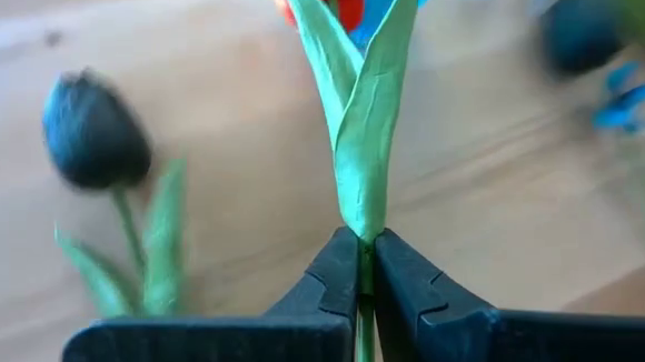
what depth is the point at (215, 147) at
Approx. 6.8 inches.
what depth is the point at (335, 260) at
Approx. 3.2 inches.
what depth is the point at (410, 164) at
Approx. 7.0 inches.
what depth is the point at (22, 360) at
Approx. 5.4 inches.
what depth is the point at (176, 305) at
Approx. 5.8 inches.
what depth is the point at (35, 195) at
Approx. 6.2 inches.
